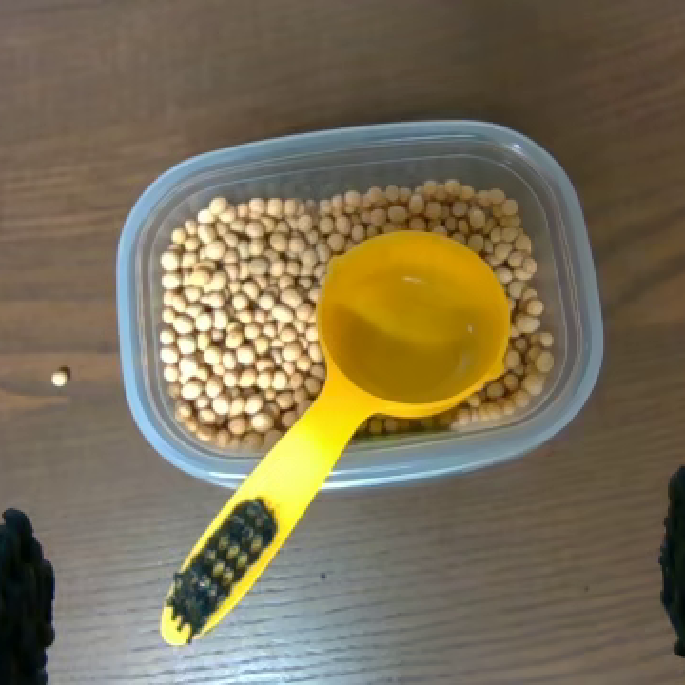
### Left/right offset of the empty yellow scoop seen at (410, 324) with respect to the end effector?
right: 2.6cm

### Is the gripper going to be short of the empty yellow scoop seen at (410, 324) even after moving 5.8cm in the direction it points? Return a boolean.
true

